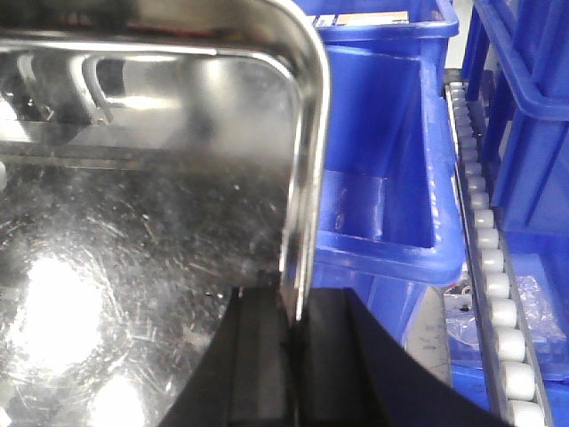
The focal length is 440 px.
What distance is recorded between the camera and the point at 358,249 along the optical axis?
0.939 ft

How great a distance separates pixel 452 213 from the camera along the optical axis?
0.296m

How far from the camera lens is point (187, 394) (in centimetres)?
7.8

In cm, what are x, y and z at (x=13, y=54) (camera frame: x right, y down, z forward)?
(-11.5, -6.2, 18.9)

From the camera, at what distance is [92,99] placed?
0.641ft

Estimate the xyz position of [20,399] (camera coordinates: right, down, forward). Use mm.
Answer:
(-101, 76, 169)

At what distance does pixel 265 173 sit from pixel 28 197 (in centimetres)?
10.2

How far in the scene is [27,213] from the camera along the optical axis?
182mm

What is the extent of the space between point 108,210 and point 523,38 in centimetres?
46.0

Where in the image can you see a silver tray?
(134,222)

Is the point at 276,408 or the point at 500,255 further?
the point at 500,255

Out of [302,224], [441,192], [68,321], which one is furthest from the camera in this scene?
[441,192]

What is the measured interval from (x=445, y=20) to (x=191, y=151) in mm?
454

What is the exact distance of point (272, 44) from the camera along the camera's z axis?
15.6cm

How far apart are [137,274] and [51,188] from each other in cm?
6.1

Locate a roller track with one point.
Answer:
(490, 266)

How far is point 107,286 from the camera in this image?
0.162 m

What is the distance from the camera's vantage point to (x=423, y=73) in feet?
1.683

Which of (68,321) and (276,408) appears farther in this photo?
(68,321)
